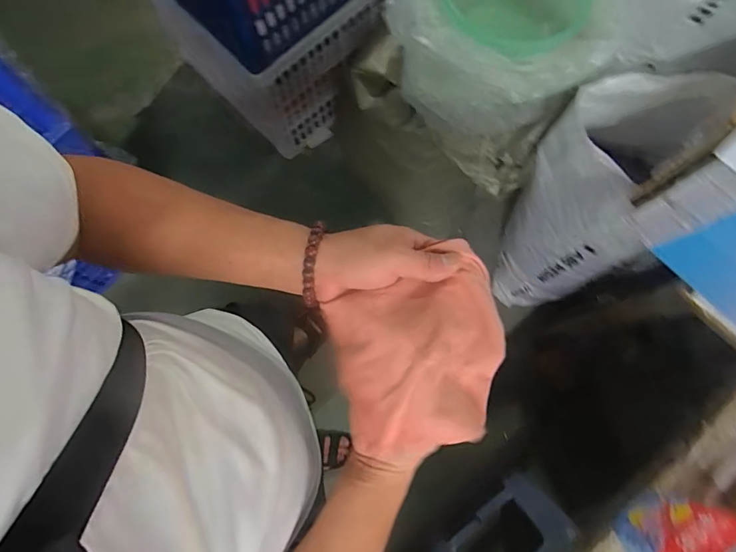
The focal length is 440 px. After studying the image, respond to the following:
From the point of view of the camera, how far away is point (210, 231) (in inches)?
13.37

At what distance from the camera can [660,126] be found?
0.93 m

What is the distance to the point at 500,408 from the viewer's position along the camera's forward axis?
1.25 meters

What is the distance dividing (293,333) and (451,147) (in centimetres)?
66.3

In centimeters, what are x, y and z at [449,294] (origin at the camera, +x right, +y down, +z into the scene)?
(6.2, 1.4, 33.6)

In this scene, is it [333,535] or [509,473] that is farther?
[509,473]

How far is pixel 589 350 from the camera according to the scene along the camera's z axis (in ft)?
3.45

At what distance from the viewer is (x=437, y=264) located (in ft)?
1.08

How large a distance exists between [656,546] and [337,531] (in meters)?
0.36

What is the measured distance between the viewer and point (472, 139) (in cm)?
101.2

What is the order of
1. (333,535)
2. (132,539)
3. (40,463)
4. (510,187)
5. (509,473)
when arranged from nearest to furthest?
(40,463) < (132,539) < (333,535) < (510,187) < (509,473)

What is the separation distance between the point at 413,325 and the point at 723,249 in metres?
0.45

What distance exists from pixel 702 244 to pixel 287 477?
555mm

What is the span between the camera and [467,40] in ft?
2.58

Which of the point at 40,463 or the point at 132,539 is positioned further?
the point at 132,539

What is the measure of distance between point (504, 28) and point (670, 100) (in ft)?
1.12

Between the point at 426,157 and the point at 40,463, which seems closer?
the point at 40,463

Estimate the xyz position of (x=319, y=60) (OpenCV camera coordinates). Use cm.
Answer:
(-13.7, -60.2, 123.5)

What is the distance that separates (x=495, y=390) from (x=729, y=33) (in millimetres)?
935

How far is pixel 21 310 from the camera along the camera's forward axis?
7.97 inches

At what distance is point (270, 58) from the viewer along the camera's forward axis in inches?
42.48

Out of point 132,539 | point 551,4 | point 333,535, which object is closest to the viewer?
point 132,539

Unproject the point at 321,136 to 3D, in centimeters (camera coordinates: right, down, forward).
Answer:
(-15.7, -47.2, 149.7)
